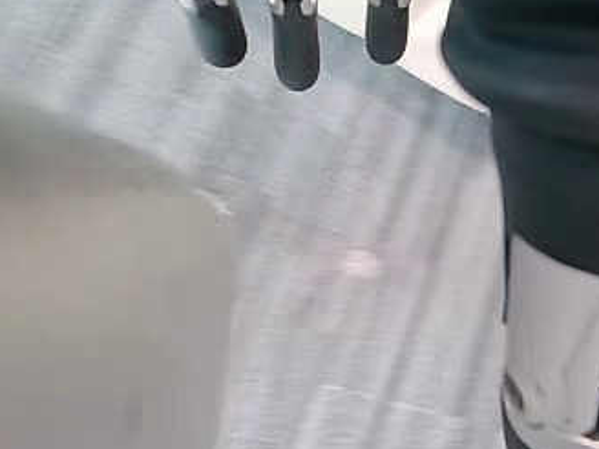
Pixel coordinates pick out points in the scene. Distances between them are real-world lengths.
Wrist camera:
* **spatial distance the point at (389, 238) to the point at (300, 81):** 53.8 centimetres
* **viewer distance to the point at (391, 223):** 70.6 centimetres
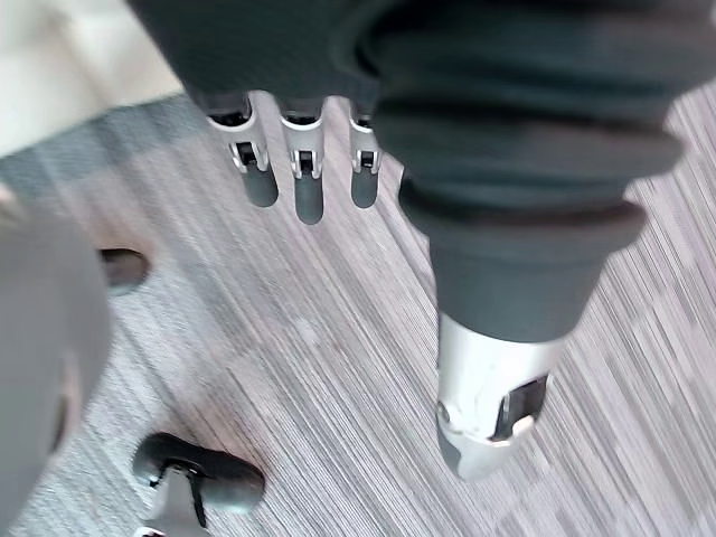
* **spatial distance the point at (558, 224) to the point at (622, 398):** 94.3 centimetres
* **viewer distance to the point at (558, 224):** 6.6 centimetres
